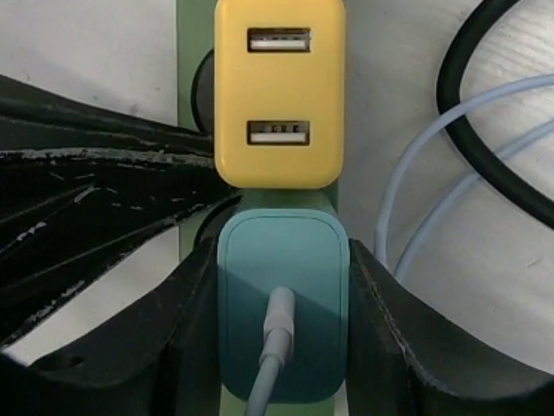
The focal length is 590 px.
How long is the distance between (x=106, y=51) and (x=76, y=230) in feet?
0.323

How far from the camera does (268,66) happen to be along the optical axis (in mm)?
113

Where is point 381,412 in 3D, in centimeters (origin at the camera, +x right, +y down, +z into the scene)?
(1.6, 3.1, 9.0)

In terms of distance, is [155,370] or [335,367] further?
[335,367]

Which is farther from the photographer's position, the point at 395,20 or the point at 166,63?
the point at 166,63

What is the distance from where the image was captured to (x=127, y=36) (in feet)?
0.683

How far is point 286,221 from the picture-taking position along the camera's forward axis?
120 millimetres

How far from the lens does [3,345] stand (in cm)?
14.2

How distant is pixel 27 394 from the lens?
4.4 centimetres

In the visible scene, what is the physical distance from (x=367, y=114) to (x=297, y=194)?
6.3cm

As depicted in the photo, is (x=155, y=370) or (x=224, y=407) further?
(x=224, y=407)

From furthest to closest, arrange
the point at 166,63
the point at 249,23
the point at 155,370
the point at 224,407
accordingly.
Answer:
the point at 166,63, the point at 224,407, the point at 249,23, the point at 155,370

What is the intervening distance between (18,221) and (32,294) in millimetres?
21

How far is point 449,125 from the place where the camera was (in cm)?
16.9

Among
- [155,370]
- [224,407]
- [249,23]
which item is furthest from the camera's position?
[224,407]

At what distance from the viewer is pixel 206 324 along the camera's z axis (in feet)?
0.369

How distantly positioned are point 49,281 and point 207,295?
4.9cm

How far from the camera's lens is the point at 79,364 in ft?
0.241

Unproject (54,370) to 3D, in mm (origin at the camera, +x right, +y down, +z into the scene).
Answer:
(-26, 19, 70)

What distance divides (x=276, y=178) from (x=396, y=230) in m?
0.080

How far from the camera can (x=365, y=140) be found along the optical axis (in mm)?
183

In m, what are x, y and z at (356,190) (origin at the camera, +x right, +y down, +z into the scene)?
(0.025, -0.006, 0.186)

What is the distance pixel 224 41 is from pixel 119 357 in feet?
0.209
